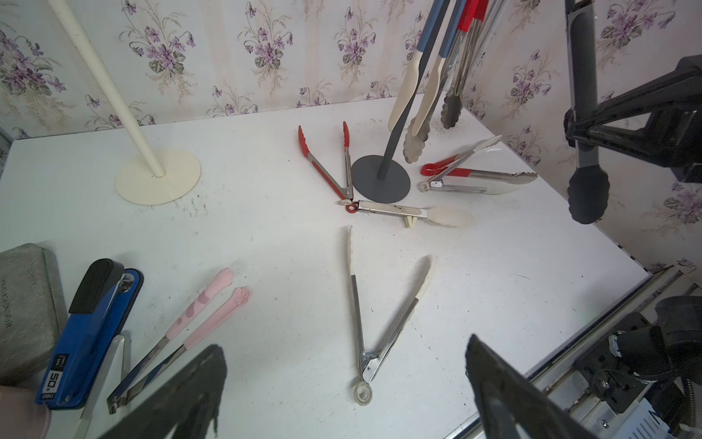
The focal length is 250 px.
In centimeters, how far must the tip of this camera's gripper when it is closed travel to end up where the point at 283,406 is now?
28.1

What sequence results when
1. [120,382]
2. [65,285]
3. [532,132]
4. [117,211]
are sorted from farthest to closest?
1. [532,132]
2. [117,211]
3. [65,285]
4. [120,382]

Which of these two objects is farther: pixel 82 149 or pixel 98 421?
pixel 82 149

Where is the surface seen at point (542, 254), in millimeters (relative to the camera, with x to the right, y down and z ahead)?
(404, 74, 508)

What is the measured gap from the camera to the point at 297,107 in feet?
2.18

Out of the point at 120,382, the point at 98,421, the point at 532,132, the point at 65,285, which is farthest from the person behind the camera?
the point at 532,132

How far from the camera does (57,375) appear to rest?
0.26 metres

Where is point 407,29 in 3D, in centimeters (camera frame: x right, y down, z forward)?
(17.3, -49.5, 69.8)

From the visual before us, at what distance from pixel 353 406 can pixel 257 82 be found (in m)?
0.66

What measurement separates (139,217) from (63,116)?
28.9 centimetres

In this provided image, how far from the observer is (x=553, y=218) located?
57.7 cm

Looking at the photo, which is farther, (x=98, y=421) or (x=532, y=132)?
(x=532, y=132)

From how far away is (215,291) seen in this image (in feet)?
1.03

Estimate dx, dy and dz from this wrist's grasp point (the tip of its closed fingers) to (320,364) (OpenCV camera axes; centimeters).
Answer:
(-3.6, 13.9, 24.1)

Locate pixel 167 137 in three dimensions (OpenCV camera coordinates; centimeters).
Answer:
(-38.5, -15.8, 52.9)

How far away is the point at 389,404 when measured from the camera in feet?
1.06

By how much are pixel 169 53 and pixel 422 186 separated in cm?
59.2

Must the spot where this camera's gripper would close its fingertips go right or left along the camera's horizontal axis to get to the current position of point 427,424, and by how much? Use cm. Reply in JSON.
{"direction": "right", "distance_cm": 10.5}

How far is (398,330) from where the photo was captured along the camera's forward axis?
0.37 metres

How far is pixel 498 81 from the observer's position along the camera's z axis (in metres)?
0.79

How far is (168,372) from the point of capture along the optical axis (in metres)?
0.30

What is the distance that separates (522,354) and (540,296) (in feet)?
0.40

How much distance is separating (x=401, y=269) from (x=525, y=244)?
29.2 centimetres

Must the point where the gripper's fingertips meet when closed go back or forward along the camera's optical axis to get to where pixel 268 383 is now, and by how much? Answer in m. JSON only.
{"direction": "forward", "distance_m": 0.220}

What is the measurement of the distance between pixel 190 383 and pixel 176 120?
68.0 centimetres

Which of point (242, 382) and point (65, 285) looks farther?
point (65, 285)

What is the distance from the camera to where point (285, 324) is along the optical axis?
14.10 inches
